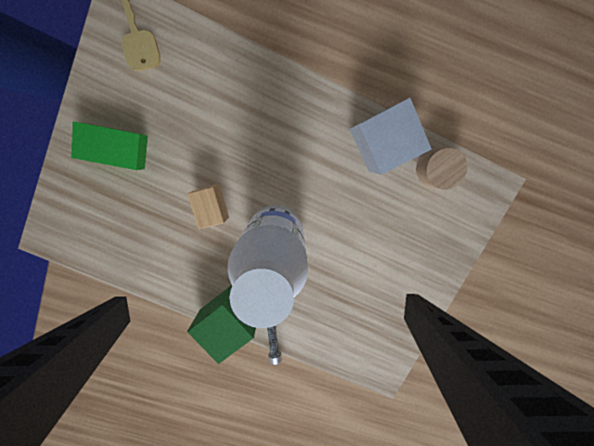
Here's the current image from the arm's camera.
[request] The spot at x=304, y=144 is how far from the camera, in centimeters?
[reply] 26.3 cm
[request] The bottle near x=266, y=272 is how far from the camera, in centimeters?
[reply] 14.8 cm
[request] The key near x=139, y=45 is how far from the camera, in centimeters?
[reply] 24.3 cm
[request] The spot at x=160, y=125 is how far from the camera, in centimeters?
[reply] 25.9 cm
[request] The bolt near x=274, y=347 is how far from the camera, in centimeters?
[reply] 29.1 cm
